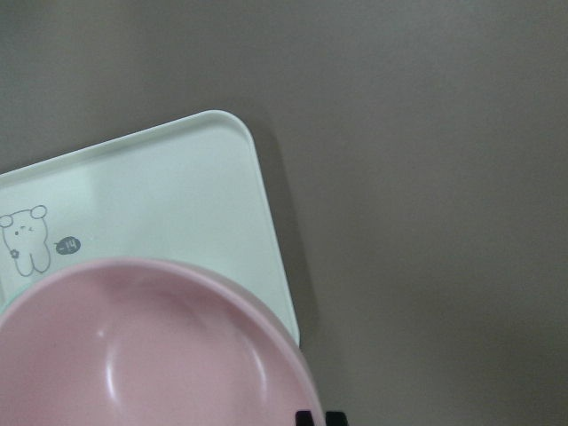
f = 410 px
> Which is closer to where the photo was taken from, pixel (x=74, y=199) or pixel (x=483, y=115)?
pixel (x=483, y=115)
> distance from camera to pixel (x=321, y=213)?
about 31.5 cm
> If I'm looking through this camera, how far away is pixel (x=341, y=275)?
about 31.3 cm
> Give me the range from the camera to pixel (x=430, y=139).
about 29.4 cm
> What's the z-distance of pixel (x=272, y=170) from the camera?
about 32.2 cm
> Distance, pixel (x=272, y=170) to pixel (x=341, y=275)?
about 9.7 cm
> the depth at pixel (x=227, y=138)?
about 32.9 cm
